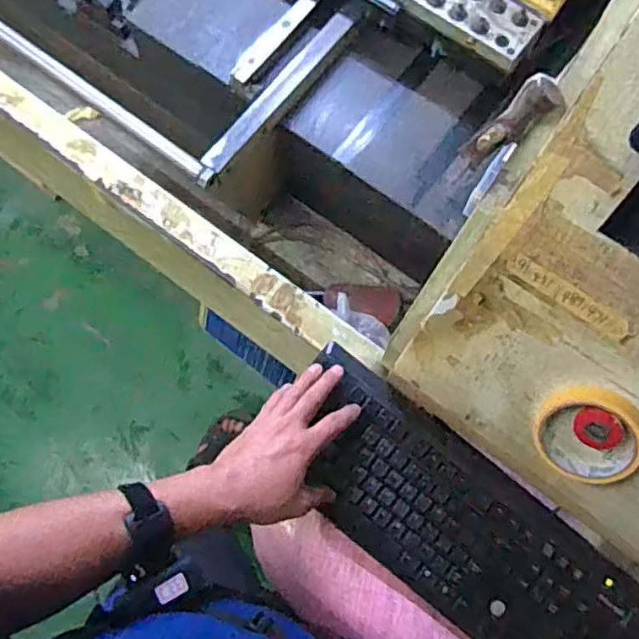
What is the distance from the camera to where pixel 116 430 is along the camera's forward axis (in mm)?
1612

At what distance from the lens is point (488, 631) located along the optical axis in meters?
0.633

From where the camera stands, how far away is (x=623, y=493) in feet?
1.900

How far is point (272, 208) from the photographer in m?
1.106

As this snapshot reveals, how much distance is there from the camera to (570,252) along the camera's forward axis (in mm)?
515

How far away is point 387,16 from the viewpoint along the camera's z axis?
923mm

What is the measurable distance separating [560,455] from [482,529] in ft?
0.403

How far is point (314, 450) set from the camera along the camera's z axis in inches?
23.57

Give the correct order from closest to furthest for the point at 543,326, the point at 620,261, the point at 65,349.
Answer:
the point at 620,261 → the point at 543,326 → the point at 65,349

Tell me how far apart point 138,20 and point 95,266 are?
0.886m

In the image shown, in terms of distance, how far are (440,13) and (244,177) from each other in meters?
0.398

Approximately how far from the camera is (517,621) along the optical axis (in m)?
0.637

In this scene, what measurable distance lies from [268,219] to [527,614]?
28.67 inches

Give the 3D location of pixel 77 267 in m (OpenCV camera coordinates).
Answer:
(-0.678, -0.144, 1.773)

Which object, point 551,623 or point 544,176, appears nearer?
point 544,176

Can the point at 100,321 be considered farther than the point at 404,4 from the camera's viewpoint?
Yes

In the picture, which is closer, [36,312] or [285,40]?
[285,40]

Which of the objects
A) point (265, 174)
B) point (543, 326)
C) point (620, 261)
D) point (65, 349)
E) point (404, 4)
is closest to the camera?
point (620, 261)

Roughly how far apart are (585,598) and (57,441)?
1.370 metres

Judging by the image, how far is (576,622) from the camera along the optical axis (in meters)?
0.641

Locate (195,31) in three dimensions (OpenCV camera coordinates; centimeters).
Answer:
(-19.0, -43.6, 99.2)

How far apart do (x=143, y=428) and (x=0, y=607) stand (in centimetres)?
121.3

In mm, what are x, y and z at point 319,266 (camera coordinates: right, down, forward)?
(-1, -88, 1078)
